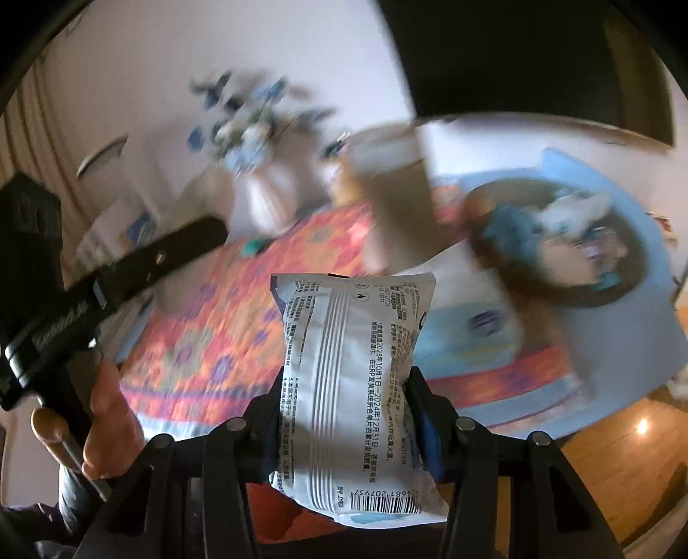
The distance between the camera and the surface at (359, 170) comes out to 20 cm.
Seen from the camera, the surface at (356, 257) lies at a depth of 44 cm.
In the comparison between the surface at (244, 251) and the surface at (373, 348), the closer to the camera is the surface at (373, 348).
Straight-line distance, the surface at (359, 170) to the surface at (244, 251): 46 cm.
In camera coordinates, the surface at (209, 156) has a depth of 54 cm.
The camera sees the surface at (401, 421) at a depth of 9 cm.
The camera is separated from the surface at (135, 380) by 40 cm.
